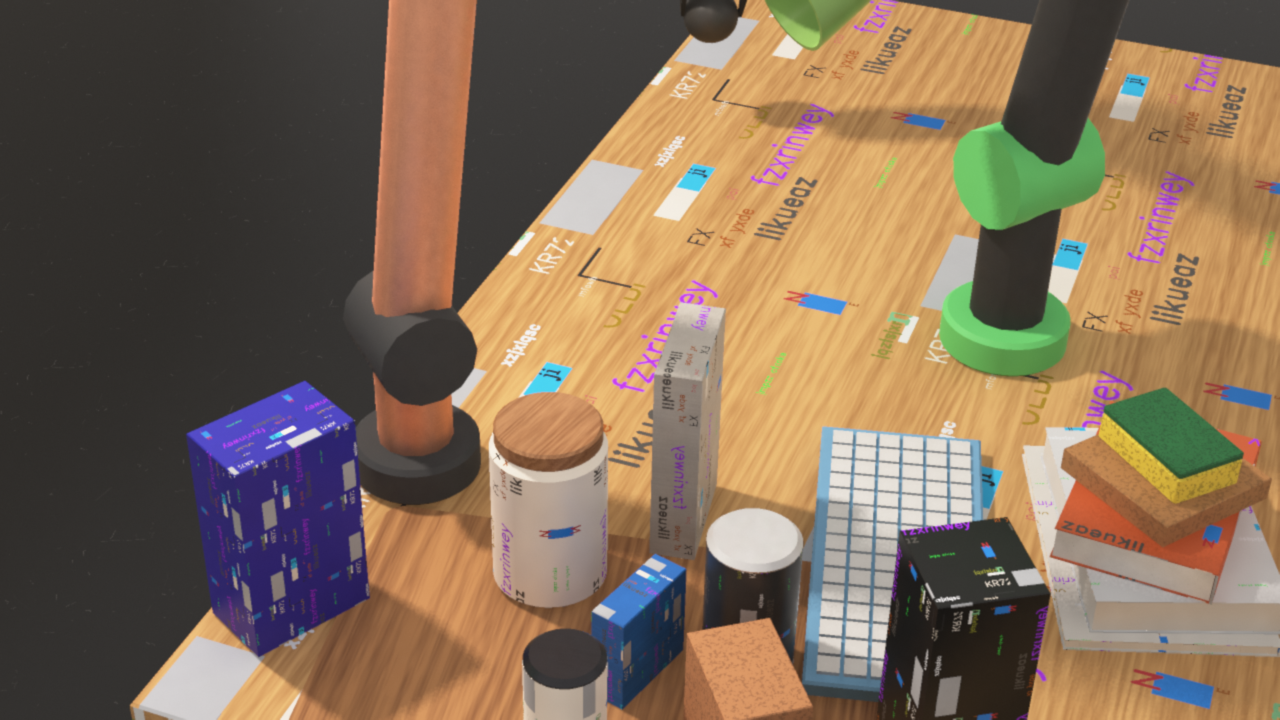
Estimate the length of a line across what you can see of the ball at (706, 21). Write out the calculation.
Actual size ~ 5.4 cm
Edge pixels: (684, 21), (737, 21)
Apparent size = 737 - 684 = 53 px
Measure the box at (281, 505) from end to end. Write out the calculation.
Actual size ~ 17.9 cm
Edge pixels: (266, 398), (301, 634)
Apparent size = sqrt((301 - 266)**2 + (634 - 398)**2) = 239 px
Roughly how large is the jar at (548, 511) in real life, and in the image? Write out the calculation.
Actual size ~ 15.9 cm
Edge pixels: (548, 392), (548, 607)
Apparent size = 607 - 392 = 215 px
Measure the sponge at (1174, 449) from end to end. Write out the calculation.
Actual size ~ 9.9 cm
Edge pixels: (1118, 401), (1220, 487)
Apparent size = sqrt((1220 - 1118)**2 + (487 - 401)**2) = 133 px
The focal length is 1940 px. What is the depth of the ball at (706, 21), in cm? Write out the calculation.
Distance = focal length * actual size / apparent size = 1940 * 5.4 / 53 = 197.7 cm
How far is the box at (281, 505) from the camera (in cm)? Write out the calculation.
Distance = focal length * actual size / apparent size = 1940 * 17.9 / 239 = 145.3 cm
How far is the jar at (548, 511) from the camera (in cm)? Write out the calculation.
Distance = focal length * actual size / apparent size = 1940 * 15.9 / 215 = 143.5 cm
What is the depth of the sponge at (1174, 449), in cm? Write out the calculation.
Distance = focal length * actual size / apparent size = 1940 * 9.9 / 133 = 144.4 cm
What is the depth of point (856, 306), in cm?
177.6
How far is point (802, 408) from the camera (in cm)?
164.6
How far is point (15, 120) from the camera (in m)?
3.942
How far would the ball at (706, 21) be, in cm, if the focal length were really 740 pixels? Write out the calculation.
Distance = focal length * actual size / apparent size = 740 * 5.4 / 53 = 75.4 cm
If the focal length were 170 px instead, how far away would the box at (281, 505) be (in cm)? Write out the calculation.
Distance = focal length * actual size / apparent size = 170 * 17.9 / 239 = 12.7 cm
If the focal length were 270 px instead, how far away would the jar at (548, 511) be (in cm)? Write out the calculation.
Distance = focal length * actual size / apparent size = 270 * 15.9 / 215 = 20.0 cm
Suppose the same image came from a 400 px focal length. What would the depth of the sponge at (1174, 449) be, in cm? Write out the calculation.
Distance = focal length * actual size / apparent size = 400 * 9.9 / 133 = 29.8 cm
